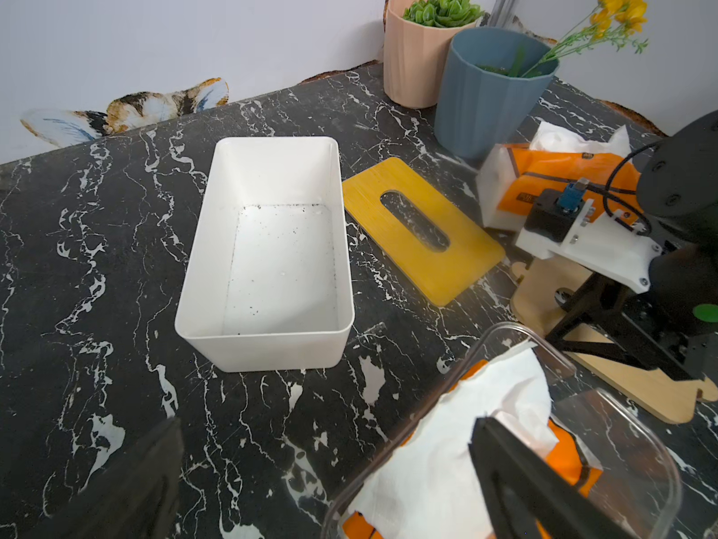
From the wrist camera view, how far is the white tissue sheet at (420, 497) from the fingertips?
Something like 0.103 metres.

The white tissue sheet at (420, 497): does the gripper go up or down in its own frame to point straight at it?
The gripper should go down.

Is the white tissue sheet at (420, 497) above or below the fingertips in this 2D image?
The white tissue sheet at (420, 497) appears below the fingertips in the 2D image.

